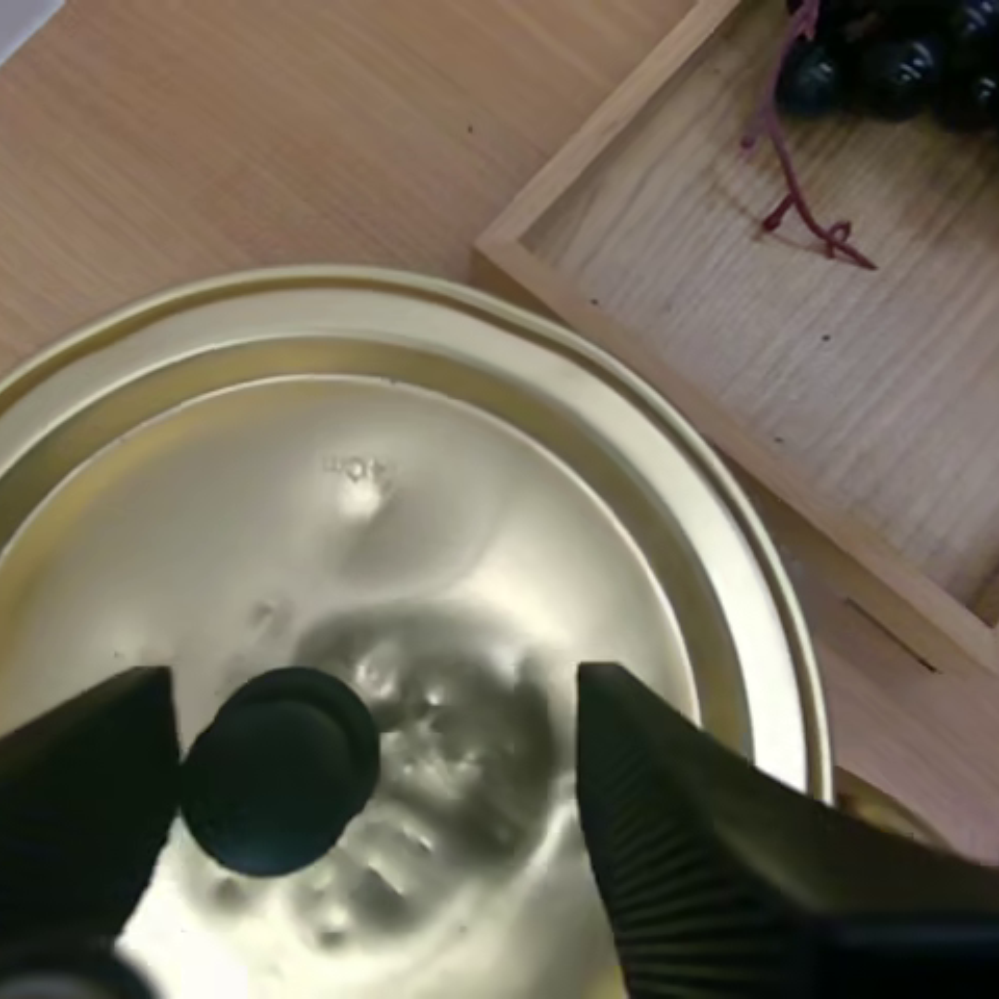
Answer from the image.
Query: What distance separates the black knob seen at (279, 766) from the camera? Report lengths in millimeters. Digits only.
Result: 108
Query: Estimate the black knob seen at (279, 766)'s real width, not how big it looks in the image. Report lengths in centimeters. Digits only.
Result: 2.3
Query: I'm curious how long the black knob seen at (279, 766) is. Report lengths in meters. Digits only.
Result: 0.033
